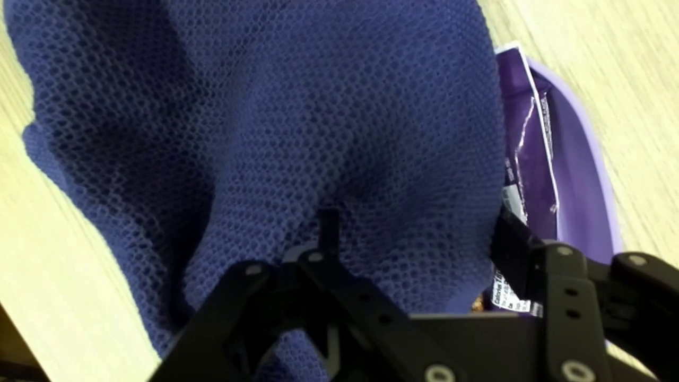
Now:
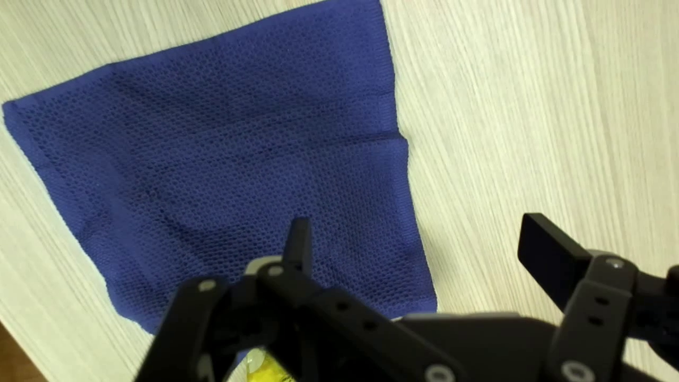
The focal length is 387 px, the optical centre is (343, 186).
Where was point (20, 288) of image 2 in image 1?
[95, 364]
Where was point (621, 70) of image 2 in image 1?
out of view
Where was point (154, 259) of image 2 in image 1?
hidden
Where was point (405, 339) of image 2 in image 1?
on the gripper
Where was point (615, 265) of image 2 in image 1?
on the gripper
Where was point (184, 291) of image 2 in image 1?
on the gripper
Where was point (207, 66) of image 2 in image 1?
out of view
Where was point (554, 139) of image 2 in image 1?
out of view
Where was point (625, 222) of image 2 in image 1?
out of view
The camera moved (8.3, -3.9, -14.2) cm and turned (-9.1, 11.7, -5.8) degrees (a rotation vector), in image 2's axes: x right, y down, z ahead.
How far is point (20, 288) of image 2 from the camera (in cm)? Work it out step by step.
Same point in image 1: (95, 364)
Lens distortion: small
With the camera's turn undone = (95, 364) rotated by (9.1, -11.7, 5.8) degrees = (-32, 285)
Shift in x = -32 - 20 = -52 px
Pixels from centre = -32 - 343 = -375 px
Depth = (focal length × move right - pixels from centre × move ahead) / shift = (387 × 8.3 - (-375) × (-14.2)) / (-52) = (3212.1 - 5325) / (-52) = -2112.9 / (-52) = 40.6 cm
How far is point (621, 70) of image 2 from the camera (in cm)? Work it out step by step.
Same point in image 1: out of view, so can't triangulate
Depth ≈ 32.3 cm
